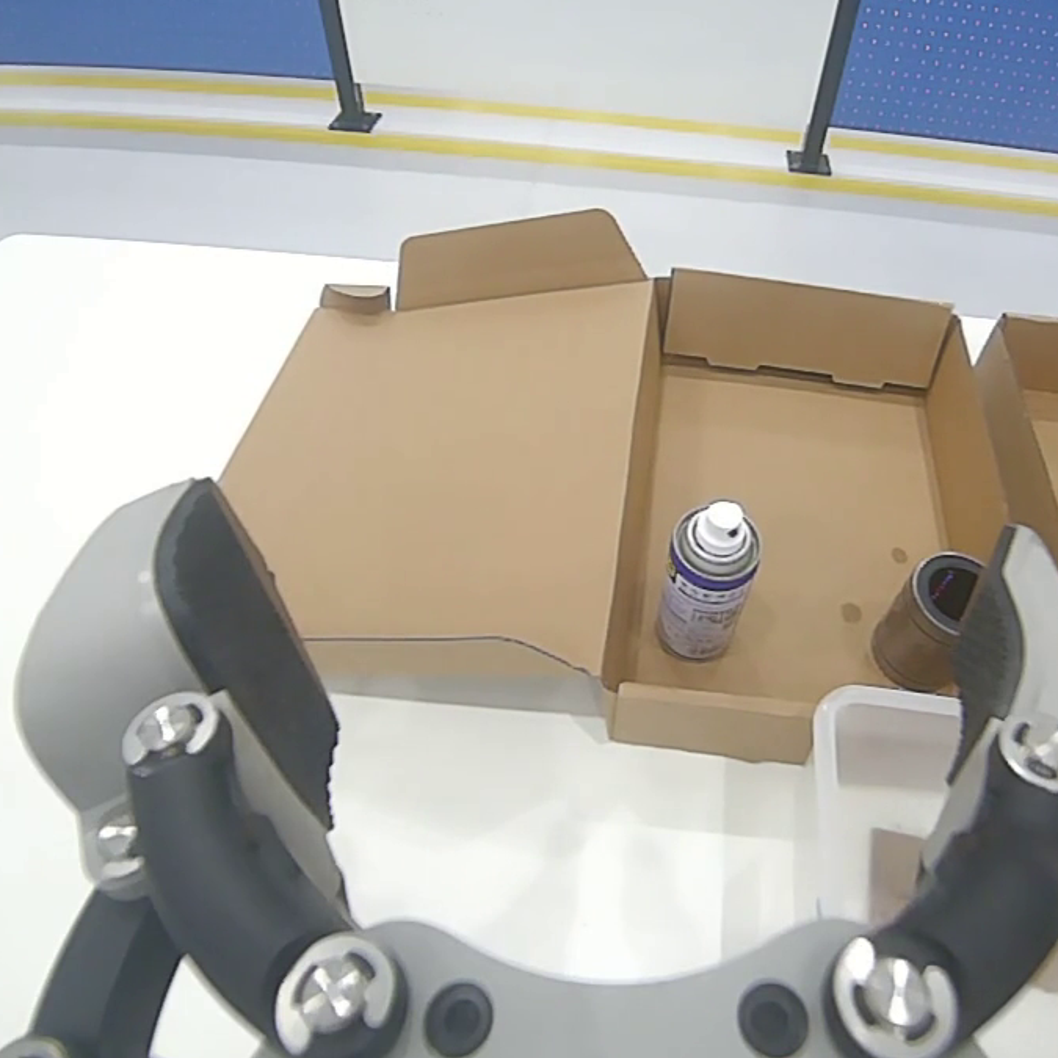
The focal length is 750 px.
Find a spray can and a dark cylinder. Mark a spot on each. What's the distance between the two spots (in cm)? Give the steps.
Spray can: at (709, 585), depth ≈ 35.9 cm
Dark cylinder: at (923, 643), depth ≈ 39.0 cm
Difference across the image ≈ 12.1 cm
Depth difference = 39.0 − 35.9 = 3.1 cm
Straight-line distance = √(difference across the image² + depth difference²) = √(12.1² + 3.1²) = 12.5 cm
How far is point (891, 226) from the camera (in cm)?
219.6
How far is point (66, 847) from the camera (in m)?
0.347
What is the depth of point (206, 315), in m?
0.583
